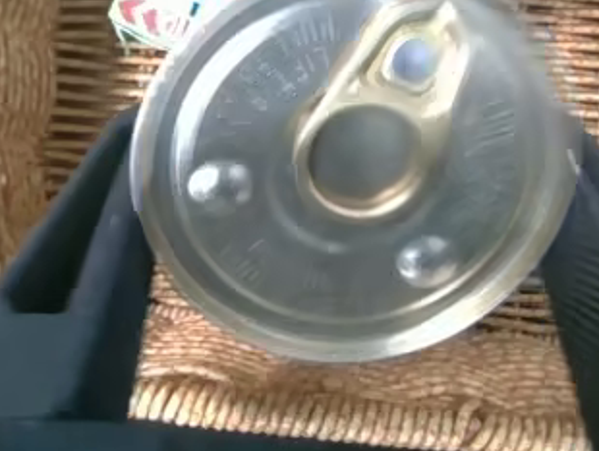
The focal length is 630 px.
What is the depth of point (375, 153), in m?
0.093
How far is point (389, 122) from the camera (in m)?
0.092
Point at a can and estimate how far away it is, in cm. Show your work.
Pixel: (352, 155)
Opposite edges: (156, 256), (547, 61)
Size in the image = sqrt((547 - 156)^2 + (256 - 61)^2) = 437 px
Real size ≈ 6.5 cm
Depth = focal length * real size / size in the image = 630 * 6.5 / 437 = 9.4 cm
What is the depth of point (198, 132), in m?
0.091
